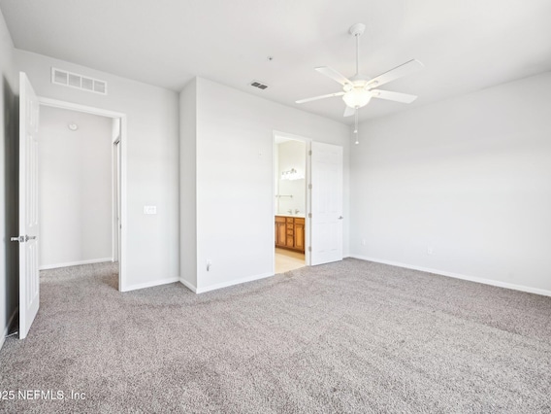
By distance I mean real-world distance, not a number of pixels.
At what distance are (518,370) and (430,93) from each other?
3745 millimetres

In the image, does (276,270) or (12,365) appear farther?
(276,270)

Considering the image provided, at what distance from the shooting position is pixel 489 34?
258 centimetres

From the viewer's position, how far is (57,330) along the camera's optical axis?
104 inches

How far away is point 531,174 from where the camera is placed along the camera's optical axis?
137 inches

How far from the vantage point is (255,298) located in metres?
3.44

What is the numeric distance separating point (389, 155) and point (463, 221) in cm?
176

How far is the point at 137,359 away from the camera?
7.09 ft

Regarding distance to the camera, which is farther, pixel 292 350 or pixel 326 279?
pixel 326 279

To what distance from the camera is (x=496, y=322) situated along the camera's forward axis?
2.66 meters

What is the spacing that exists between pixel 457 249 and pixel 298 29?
4.00 m

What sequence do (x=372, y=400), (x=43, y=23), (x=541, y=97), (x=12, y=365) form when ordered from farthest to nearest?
(x=541, y=97)
(x=43, y=23)
(x=12, y=365)
(x=372, y=400)

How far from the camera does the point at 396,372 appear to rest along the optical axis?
190 centimetres

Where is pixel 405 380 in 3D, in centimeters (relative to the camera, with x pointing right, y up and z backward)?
(91, -121, -182)

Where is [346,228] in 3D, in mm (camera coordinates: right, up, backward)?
(1584, -482, -5810)

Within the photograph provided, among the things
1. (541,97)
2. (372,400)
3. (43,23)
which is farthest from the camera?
(541,97)

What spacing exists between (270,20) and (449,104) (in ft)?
11.1

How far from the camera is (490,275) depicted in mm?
3855

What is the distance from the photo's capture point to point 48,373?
1996 mm

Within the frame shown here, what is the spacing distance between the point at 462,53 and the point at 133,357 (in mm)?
4451

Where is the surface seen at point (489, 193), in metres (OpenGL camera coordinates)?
(3.22, 0.20, -3.85)

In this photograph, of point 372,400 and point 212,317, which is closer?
point 372,400

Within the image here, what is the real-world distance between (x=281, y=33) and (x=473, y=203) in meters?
3.72
